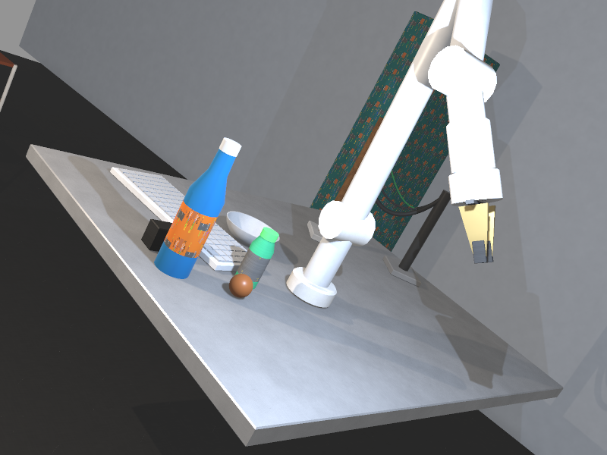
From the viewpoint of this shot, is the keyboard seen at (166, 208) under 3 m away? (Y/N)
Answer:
Y
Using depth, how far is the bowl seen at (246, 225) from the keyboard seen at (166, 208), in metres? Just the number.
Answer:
0.20
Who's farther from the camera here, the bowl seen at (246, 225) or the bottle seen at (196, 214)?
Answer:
bowl
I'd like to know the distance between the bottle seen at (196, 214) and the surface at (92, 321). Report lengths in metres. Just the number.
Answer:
1.53
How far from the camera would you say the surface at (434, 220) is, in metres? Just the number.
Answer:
1.66
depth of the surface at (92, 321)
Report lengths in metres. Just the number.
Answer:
2.39
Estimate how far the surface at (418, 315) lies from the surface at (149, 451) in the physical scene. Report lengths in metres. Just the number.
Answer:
0.94
